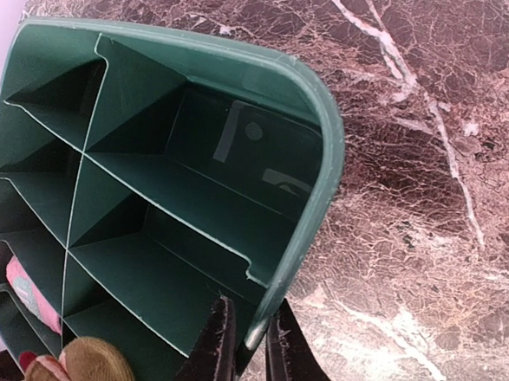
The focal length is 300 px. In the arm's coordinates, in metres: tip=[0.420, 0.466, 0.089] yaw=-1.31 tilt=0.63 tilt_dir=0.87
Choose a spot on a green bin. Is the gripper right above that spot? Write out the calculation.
Green bin: at (235, 158)
Spot straight below the gripper: (301, 270)
Error right in the picture ≈ -0.039 m
Error up in the picture ≈ 0.065 m
Picture right, in the arm's axes = (cos(yaw), sin(yaw)) = (cos(-1.31), sin(-1.31)) = (0.258, -0.966)
Picture up, in the arm's axes = (-sin(yaw), cos(yaw)) = (0.966, 0.258)
Move = error right × picture right + error up × picture up = -0.039 × (0.258, -0.966) + 0.065 × (0.966, 0.258) = (0.053, 0.054) m
Goal = tip + move = (0.420, 0.466) + (0.053, 0.054) = (0.473, 0.520) m
Distance to move = √(0.053² + 0.054²) = 0.076 m
Lined up (within 0.02 m)? 0.076 ≥ 0.02, so no
